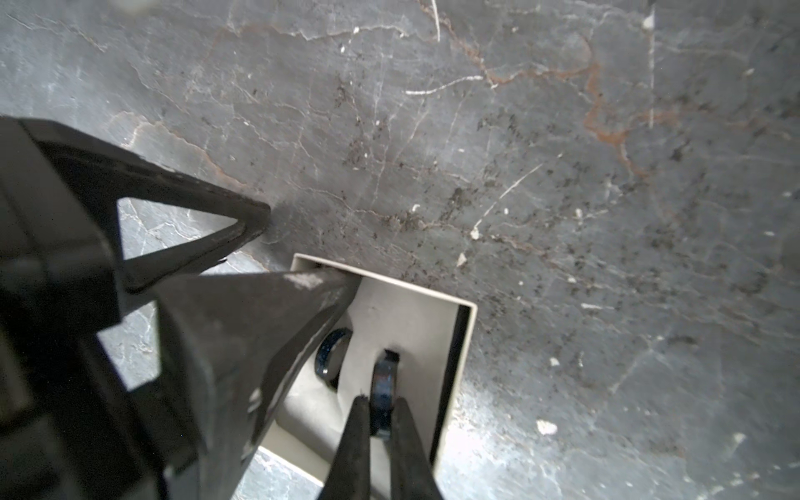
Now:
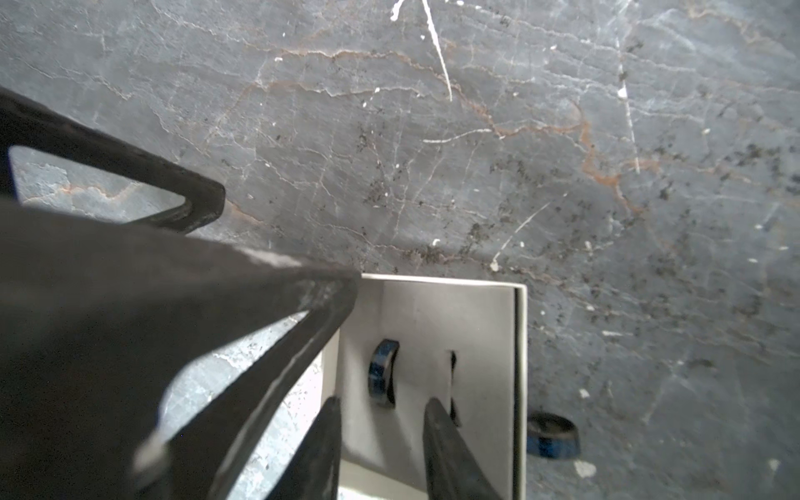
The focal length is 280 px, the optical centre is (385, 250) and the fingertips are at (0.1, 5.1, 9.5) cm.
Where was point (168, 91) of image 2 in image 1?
[141, 40]
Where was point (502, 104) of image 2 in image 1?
[498, 43]
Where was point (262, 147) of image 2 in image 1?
[240, 103]
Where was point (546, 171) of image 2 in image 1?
[542, 127]
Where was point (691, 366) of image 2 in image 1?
[671, 342]
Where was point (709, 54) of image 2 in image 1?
out of view
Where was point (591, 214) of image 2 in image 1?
[587, 178]
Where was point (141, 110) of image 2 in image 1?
[119, 64]
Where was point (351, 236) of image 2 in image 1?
[330, 201]
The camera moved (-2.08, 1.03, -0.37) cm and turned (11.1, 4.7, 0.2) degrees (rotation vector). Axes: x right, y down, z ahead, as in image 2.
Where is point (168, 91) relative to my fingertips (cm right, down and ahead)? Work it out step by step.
Same point in image 1: (141, 40)
Lens distortion: small, but non-square pixels can throw off triangulation
Depth: about 16.9 cm
Right of the camera: about -13.1 cm
Down from the camera: about -9.0 cm
Offset = (right, down, depth) - fingertips = (-13.1, -9.0, 16.9) - (0.1, 5.1, 9.5) = (-13.2, -14.1, 7.4) cm
Between the fingers? no
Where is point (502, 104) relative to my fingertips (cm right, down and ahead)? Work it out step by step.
Same point in image 1: (498, 43)
Lens distortion: small
With the camera's turn undone = (498, 43) rotated by (-11.1, -4.7, -0.2) degrees = (461, 121)
Disparity in x = 461 - 502 = -41 px
Pixels from centre = 461 - 385 = 76 px
Depth = (focal length * move right - pixels from centre * move ahead) / disparity = (280 * (-2.08) - 76 * (-0.37)) / (-41) = (-582.4 - (-28.12)) / (-41) = -554.28 / (-41) = 13.5 cm
Right of the camera: about 5.7 cm
Down from the camera: about -6.6 cm
Offset = (right, down, depth) - fingertips = (5.7, -6.6, 13.5) - (0.1, 5.1, 9.5) = (5.6, -11.7, 4.0) cm
Between the fingers? no
